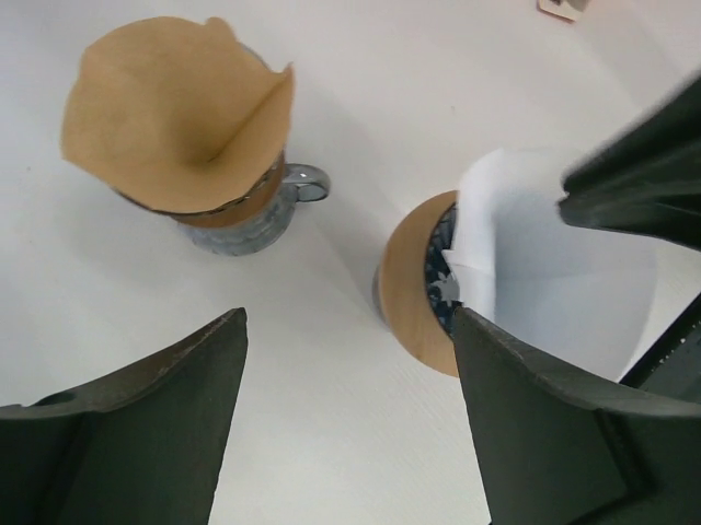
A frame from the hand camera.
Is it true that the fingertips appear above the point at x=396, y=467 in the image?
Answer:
yes
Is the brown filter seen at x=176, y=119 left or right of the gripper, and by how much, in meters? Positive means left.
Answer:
0.107
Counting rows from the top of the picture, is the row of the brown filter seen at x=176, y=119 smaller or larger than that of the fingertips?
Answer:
smaller
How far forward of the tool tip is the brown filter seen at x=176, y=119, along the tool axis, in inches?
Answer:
6.1
